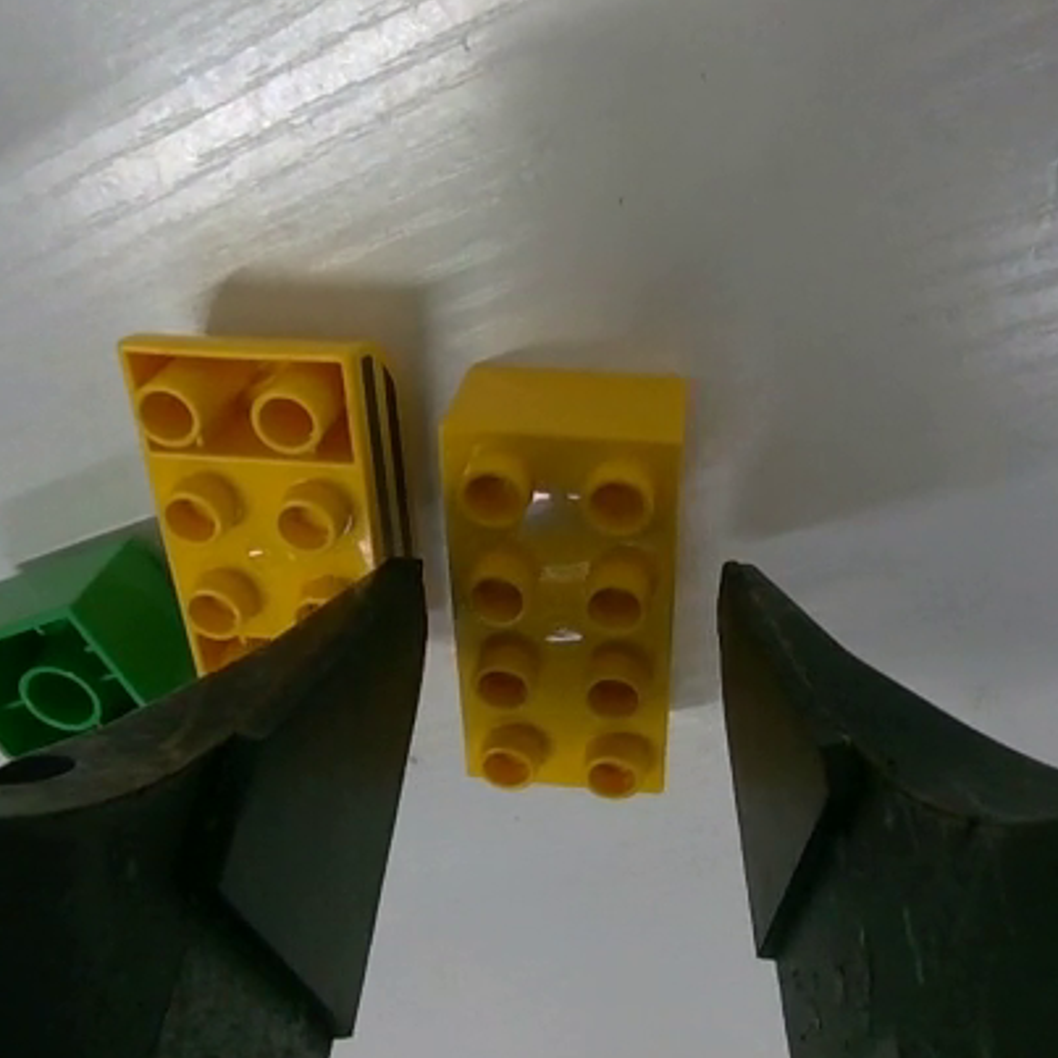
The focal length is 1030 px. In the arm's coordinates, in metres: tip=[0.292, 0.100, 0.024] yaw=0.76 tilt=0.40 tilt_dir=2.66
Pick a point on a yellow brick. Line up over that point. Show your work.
Yellow brick: at (563, 576)
Spot straight below the gripper: (568, 586)
Gap right in the picture: about 0.001 m
Gap up in the picture: about 0.007 m
Picture right, in the arm's axes = (cos(yaw), sin(yaw)) = (cos(0.76), sin(0.76)) = (0.725, 0.689)
Picture up, in the arm's axes = (-sin(yaw), cos(yaw)) = (-0.689, 0.725)
Move = gap right * picture right + gap up * picture up = 0.001 * (0.725, 0.689) + 0.007 * (-0.689, 0.725) = (-0.004, 0.006) m
Goal = tip + move = (0.292, 0.100) + (-0.004, 0.006) = (0.288, 0.106) m
Distance to move = sqrt((-0.004)^2 + 0.006^2) = 0.007 m
Lined up before the move (within 0.02 m)? 0.007 < 0.02, so yes
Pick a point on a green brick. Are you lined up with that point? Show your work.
Green brick: at (56, 649)
Spot straight below the gripper: (568, 586)
Gap right in the picture: about -0.081 m
Gap up in the picture: about -0.015 m
Picture right, in the arm's axes = (cos(yaw), sin(yaw)) = (cos(0.76), sin(0.76)) = (0.725, 0.689)
Picture up, in the arm's axes = (-sin(yaw), cos(yaw)) = (-0.689, 0.725)
Move = gap right * picture right + gap up * picture up = -0.081 * (0.725, 0.689) + (-0.015) * (-0.689, 0.725) = (-0.048, -0.067) m
Goal = tip + move = (0.292, 0.100) + (-0.048, -0.067) = (0.244, 0.033) m
Distance to move = sqrt((-0.048)^2 + (-0.067)^2) = 0.082 m
Lined up (within 0.02 m)? 0.082 >= 0.02, so no
